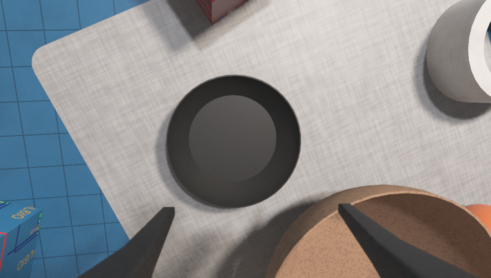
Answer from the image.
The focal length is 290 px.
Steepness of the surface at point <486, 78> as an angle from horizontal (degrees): 0°
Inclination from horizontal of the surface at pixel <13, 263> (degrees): 90°
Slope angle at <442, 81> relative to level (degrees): 90°
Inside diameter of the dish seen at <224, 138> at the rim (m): 0.117m
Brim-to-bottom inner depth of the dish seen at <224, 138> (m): 0.024m
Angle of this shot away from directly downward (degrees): 11°
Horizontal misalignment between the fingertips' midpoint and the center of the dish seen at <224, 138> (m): 0.014m
